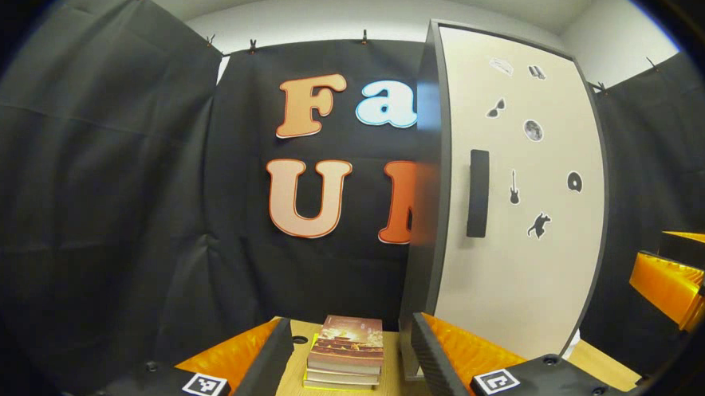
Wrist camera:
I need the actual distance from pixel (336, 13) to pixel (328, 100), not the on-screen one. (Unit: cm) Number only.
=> 54.7
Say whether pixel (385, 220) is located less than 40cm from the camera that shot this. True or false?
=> false
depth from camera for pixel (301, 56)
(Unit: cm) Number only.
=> 70.4
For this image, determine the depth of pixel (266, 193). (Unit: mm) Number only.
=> 698
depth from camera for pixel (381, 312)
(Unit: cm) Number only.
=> 65.1
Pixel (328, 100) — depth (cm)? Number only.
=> 68.5
